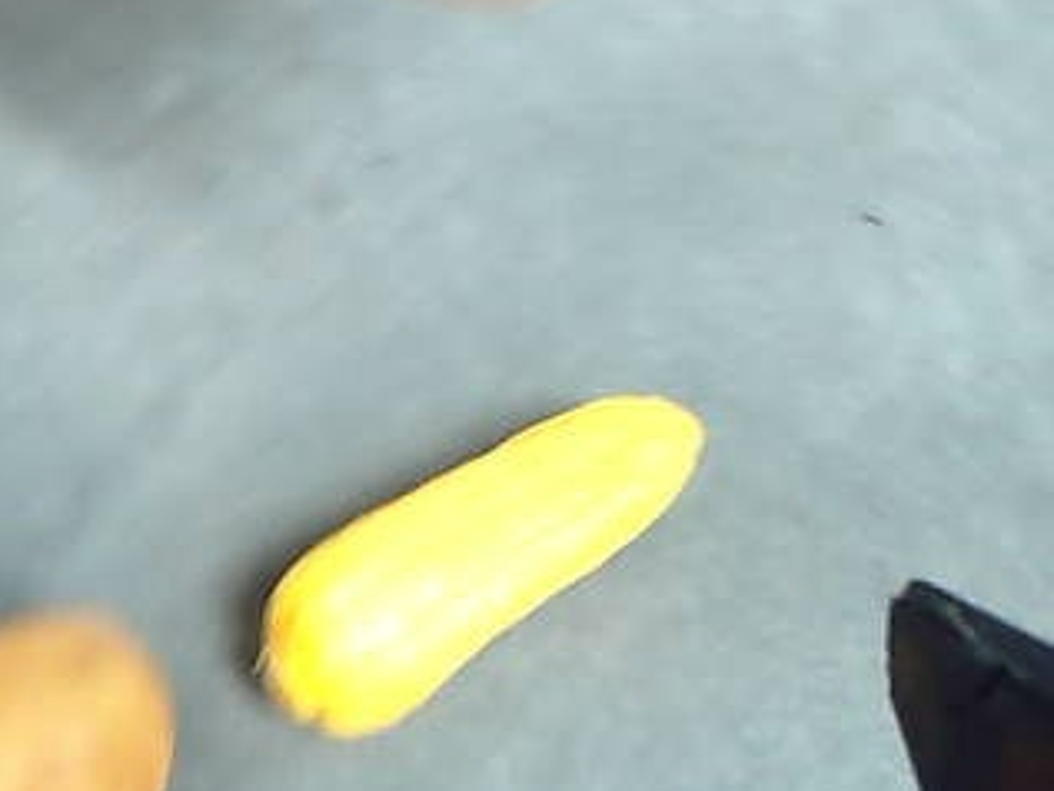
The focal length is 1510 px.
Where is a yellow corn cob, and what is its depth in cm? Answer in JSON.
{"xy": [417, 583], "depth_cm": 35.1}
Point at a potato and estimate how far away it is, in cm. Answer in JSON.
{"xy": [11, 772], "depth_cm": 28.9}
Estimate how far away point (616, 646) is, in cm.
39.4
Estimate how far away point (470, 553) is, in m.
0.36
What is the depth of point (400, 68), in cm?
49.8
